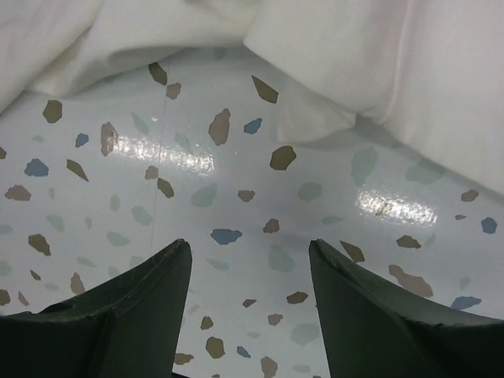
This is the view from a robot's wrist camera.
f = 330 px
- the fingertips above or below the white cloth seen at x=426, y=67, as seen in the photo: Below.
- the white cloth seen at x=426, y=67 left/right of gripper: Right.
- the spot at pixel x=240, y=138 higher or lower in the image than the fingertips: Higher.
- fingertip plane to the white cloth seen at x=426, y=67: 73 mm.
